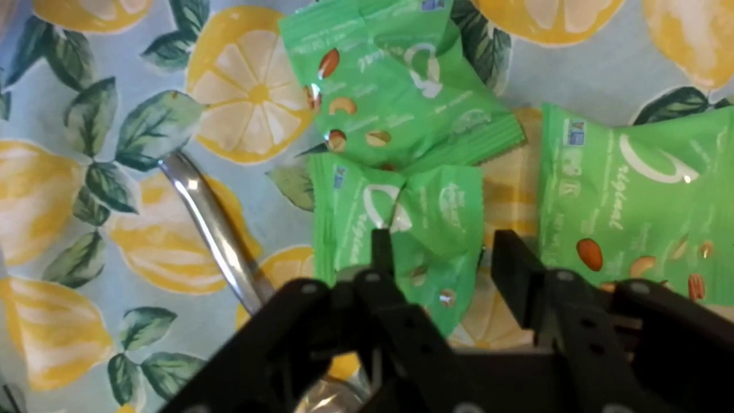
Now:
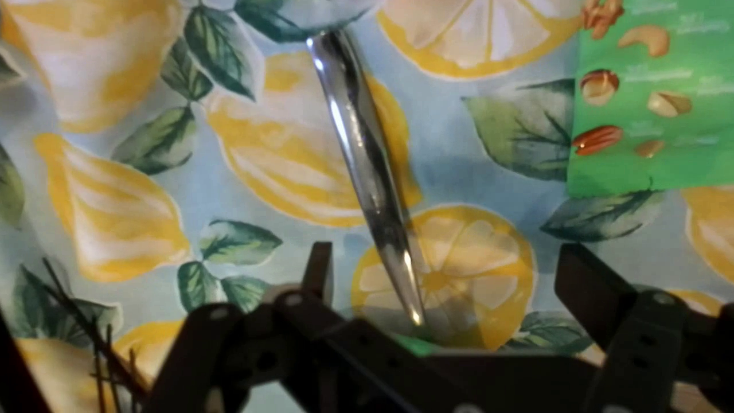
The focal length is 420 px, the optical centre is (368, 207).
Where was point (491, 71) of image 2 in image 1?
[277, 151]
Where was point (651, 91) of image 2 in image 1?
[364, 134]
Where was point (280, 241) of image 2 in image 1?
[174, 315]
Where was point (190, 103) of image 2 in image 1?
[97, 228]
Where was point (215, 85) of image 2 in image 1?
[111, 211]
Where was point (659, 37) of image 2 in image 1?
[348, 104]
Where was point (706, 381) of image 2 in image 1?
on the gripper
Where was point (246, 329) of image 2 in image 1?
on the gripper
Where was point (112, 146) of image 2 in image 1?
[41, 270]
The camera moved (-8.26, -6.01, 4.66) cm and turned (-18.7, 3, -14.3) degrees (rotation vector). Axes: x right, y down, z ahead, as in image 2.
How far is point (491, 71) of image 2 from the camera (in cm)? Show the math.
Match in image 1: (277, 151)
Lens distortion: small
Corrected for the turn = (277, 151) rotated by (18.7, -3, 14.3) degrees = (279, -29)
Shift in x = 279 − 491 = -212 px
Pixels from centre = 279 − 368 = -89 px
Depth = (focal length × move right − pixels from centre × move ahead) ÷ shift = (420 × (-8.26) − (-89) × 4.66) ÷ (-212) = (-3469.2 − (-414.74)) ÷ (-212) = -3054.46 ÷ (-212) = 14.4 cm
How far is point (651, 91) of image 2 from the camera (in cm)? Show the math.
Match in image 1: (364, 134)
Lens distortion: small
Corrected for the turn = (364, 134) rotated by (18.7, -3, 14.3) degrees = (379, -22)
Shift in x = 379 − 651 = -272 px
Pixels from centre = 379 − 368 = 11 px
Depth = (focal length × move right − pixels from centre × move ahead) ÷ shift = (420 × (-8.26) − 11 × 4.66) ÷ (-272) = (-3469.2 − 51.26) ÷ (-272) = -3520.46 ÷ (-272) = 12.9 cm
